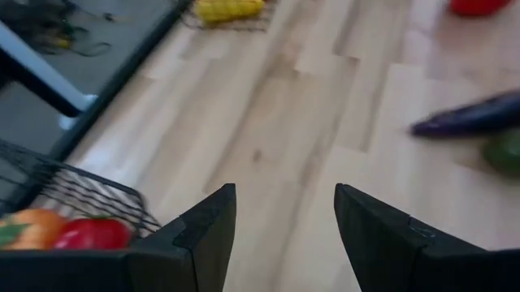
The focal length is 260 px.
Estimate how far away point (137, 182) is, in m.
0.35
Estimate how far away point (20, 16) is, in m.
2.35
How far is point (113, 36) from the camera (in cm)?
211.8
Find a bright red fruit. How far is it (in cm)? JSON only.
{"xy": [89, 234], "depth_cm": 25.3}
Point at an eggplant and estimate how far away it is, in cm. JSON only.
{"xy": [488, 117], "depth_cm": 27.9}
